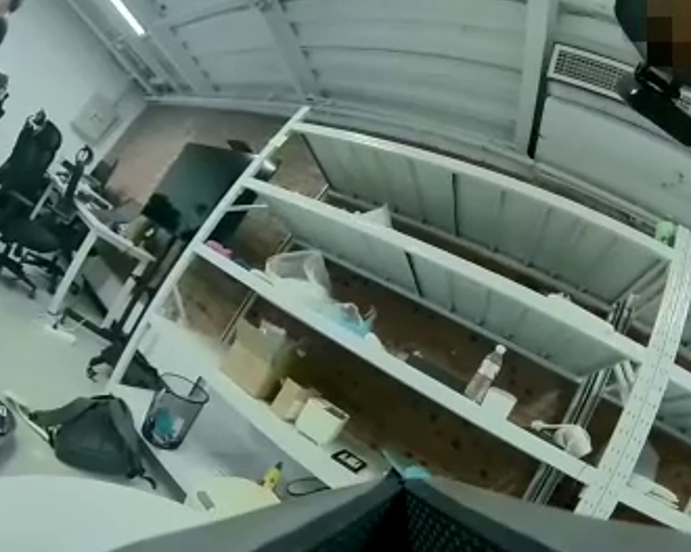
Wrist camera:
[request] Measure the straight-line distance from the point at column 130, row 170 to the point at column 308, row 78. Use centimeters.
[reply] 232.9 cm
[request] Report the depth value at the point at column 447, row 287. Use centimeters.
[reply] The point at column 447, row 287 sits about 133.0 cm away.
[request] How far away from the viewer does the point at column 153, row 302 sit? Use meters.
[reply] Roughly 1.463 m from the viewpoint.
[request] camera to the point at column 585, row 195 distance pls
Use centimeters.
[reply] I'd say 152.6 cm.
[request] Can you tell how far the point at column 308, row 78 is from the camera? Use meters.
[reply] 2.570 m, roughly.
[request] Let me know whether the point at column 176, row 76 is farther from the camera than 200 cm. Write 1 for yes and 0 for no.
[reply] 1
